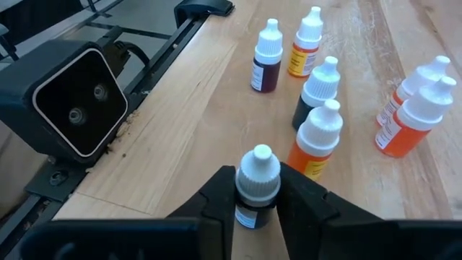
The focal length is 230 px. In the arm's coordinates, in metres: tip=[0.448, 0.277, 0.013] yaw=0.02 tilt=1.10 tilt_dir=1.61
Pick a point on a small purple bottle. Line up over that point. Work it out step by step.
Small purple bottle: at (258, 183)
Where the gripper would land: (253, 186)
Offset right in the image ≈ 0.000 m
Offset up in the image ≈ -0.020 m
Image right, in the arm's axes = (cos(yaw), sin(yaw)) = (cos(0.02), sin(0.02)) = (1.000, 0.020)
Image up, in the arm's axes = (-sin(yaw), cos(yaw)) = (-0.020, 1.000)
Move = offset right × image right + offset up × image up = 0.000 × (1.000, 0.020) + (-0.020) × (-0.020, 1.000) = (0.000, -0.020) m
Goal = tip + move = (0.448, 0.277) + (0.000, -0.020) = (0.448, 0.257) m
Distance to move = √(0.000² + (-0.020)²) = 0.02000 m
Already lined up (within 0.02 m)? 0.02000 ≥ 0.02, so no
